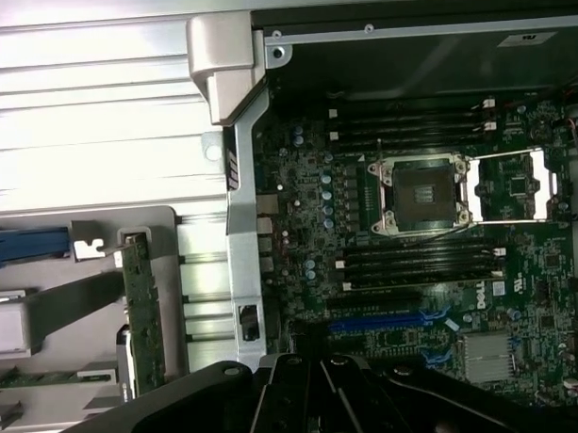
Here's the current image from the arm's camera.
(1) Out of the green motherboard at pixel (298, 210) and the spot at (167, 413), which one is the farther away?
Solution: the green motherboard at pixel (298, 210)
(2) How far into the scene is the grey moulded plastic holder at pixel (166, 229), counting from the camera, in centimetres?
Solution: roughly 36.3 cm
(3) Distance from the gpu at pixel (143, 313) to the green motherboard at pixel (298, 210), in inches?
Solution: roughly 6.4 in
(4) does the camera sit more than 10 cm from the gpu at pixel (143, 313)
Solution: yep
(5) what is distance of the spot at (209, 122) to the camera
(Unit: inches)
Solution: roughly 14.4 in
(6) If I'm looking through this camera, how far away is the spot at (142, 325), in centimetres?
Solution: roughly 30.4 cm
